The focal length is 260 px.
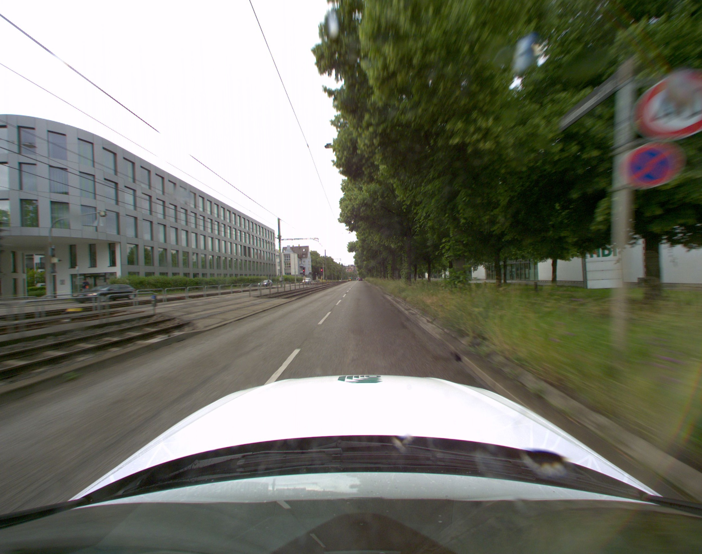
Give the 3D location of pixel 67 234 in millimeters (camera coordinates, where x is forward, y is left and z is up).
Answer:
(27052, 29718, 4206)

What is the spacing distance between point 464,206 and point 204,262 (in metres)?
52.0

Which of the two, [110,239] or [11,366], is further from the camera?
[110,239]

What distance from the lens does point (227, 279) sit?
4725 centimetres

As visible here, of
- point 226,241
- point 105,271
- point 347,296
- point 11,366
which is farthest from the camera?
point 226,241

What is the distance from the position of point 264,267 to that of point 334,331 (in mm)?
76843

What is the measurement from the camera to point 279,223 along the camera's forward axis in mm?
40364

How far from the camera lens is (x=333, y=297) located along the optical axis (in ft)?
65.8

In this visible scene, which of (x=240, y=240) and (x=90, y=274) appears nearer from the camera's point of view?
(x=90, y=274)

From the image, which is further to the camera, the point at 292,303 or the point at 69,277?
the point at 69,277

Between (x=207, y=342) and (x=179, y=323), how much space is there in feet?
13.1

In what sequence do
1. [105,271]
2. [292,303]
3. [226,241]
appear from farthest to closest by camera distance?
[226,241], [105,271], [292,303]

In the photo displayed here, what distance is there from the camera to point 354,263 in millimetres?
79301

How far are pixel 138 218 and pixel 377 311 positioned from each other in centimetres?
3837

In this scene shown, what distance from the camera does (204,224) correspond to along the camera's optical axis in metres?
49.1

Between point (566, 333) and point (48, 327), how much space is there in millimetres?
12752

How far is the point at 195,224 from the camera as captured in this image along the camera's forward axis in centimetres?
4657

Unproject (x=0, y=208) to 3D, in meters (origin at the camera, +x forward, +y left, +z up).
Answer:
(25.71, 34.84, 6.51)

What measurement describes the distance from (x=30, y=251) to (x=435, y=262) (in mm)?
56205

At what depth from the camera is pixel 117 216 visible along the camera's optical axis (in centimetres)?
3161

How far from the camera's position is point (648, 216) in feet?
23.2

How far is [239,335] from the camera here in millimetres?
6958

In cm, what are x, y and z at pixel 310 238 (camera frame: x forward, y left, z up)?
(4016, 692, 551)
